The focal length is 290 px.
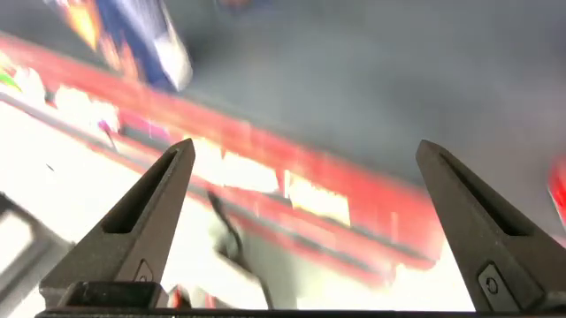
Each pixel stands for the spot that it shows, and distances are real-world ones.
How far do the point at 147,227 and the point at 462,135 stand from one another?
0.798 feet

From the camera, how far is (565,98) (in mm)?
236

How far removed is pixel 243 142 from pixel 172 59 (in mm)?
96

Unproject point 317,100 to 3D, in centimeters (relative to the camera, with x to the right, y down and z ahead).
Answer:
(3.1, -5.3, 25.8)

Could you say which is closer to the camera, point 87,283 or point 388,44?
point 87,283

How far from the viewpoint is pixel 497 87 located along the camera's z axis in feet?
0.81

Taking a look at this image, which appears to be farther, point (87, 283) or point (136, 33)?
point (136, 33)

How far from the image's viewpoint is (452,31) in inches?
10.69

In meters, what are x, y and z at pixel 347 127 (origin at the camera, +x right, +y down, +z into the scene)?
(0.055, -0.027, 0.245)

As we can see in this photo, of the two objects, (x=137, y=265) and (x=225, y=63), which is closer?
(x=137, y=265)

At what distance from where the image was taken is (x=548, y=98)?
237 millimetres

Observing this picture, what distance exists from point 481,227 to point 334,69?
215 millimetres

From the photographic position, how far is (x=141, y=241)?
0.243 ft

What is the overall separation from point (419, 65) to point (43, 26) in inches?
16.76

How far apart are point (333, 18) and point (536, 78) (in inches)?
7.36

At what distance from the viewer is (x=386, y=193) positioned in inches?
9.38

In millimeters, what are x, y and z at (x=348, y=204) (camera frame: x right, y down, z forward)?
(58, 40, 257)

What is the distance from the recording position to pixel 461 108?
0.795 feet

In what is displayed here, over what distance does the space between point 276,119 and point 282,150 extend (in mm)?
28

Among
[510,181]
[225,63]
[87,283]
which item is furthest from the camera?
[225,63]

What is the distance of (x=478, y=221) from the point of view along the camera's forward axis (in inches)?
3.18

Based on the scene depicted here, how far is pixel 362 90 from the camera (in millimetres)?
257

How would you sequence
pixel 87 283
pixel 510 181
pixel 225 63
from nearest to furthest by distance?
pixel 87 283 < pixel 510 181 < pixel 225 63
